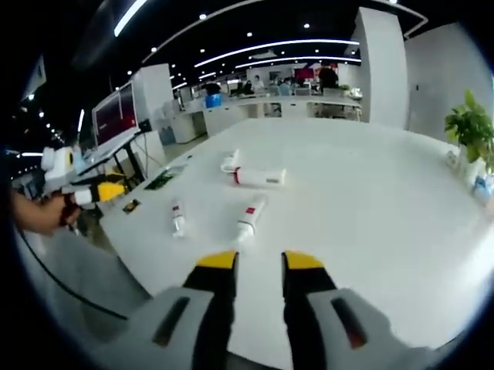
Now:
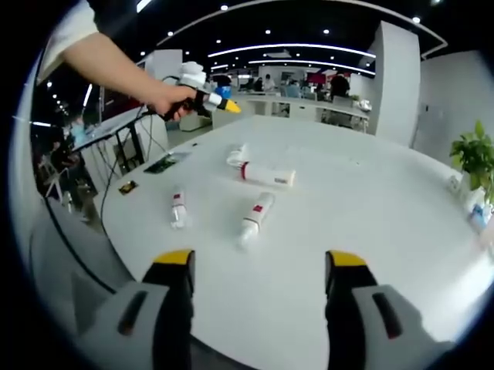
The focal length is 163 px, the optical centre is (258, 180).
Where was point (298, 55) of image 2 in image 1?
[283, 53]
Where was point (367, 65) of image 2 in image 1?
[353, 53]
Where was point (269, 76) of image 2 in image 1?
[258, 77]
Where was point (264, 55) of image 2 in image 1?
[249, 57]
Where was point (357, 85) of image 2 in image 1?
[346, 74]
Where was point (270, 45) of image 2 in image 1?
[254, 47]
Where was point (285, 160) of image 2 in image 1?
[277, 160]
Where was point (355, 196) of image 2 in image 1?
[349, 186]
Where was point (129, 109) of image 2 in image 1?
[123, 130]
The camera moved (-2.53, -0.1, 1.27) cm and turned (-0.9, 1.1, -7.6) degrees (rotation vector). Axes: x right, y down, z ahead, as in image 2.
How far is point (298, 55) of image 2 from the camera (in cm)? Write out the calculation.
In image 1: (283, 53)
Lens distortion: too large to triangulate
Estimated depth ≈ 443.8 cm
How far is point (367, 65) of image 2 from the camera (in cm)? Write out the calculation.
In image 1: (353, 53)
Lens distortion: too large to triangulate
Estimated depth ≈ 359.1 cm
